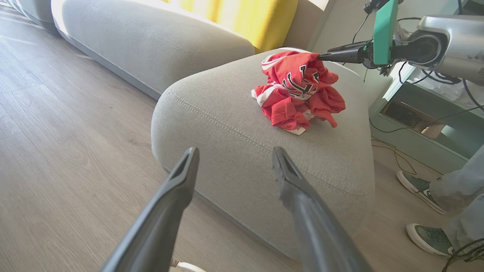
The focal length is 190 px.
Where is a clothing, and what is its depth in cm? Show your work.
Pixel: (298, 91)
Edge pixels: (256, 100), (332, 84)
Size in the image = √((332 − 256)² + (100 − 84)²) = 78 px
Real size ≈ 16.1 cm
Depth = focal length × real size ÷ size in the image = 190 × 16.1 ÷ 78 = 39.2 cm
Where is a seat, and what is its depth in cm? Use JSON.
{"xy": [227, 113], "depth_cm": 40.9}
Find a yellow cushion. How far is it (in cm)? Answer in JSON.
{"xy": [256, 19], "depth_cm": 102.1}
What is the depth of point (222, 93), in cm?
45.0
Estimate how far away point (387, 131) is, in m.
1.272
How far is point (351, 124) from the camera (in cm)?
48.8
